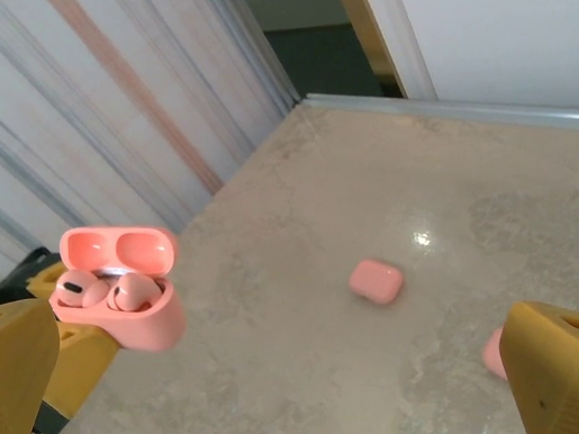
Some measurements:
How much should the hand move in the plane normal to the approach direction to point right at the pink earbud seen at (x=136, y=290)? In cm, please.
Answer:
Move the gripper 5.7cm to the left and 5.3cm down.
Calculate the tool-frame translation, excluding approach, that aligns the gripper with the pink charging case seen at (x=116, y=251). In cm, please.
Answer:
Go 7.1cm to the left and 4.9cm down.
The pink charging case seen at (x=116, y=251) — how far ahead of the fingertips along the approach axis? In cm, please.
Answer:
About 8.5cm, forward only.
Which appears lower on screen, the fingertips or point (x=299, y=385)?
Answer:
In the 2D image, point (x=299, y=385) appears lower than the fingertips.
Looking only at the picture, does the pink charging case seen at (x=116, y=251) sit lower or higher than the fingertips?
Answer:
The pink charging case seen at (x=116, y=251) is higher in the picture.
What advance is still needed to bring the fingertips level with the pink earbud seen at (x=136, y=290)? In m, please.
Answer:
The pink earbud seen at (x=136, y=290): 0.065m.
